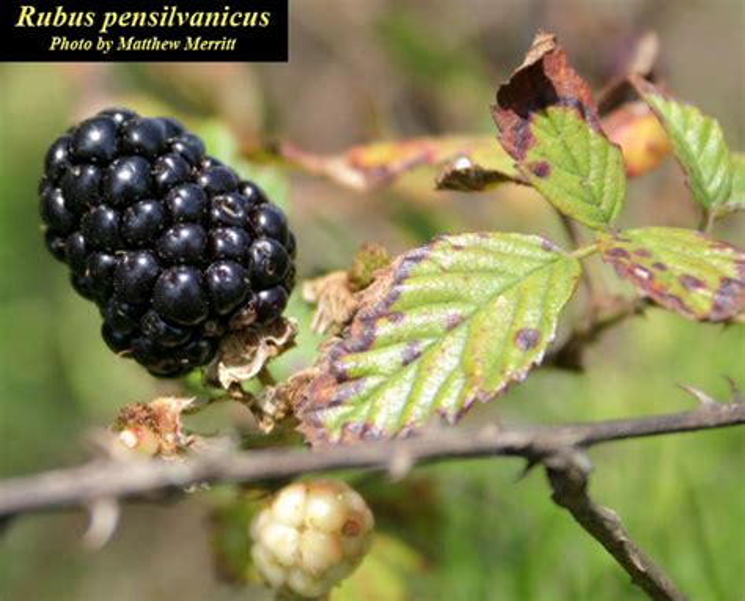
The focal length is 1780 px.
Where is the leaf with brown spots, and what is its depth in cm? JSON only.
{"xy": [437, 334], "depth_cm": 11.5}
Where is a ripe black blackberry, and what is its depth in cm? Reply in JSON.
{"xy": [162, 238], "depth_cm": 12.2}
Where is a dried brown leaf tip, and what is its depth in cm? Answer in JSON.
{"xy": [539, 95], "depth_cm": 12.5}
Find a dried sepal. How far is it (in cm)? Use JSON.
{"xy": [250, 351], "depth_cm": 12.7}
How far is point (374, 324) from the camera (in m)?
0.12
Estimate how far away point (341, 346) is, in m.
0.12
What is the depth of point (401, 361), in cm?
11.5
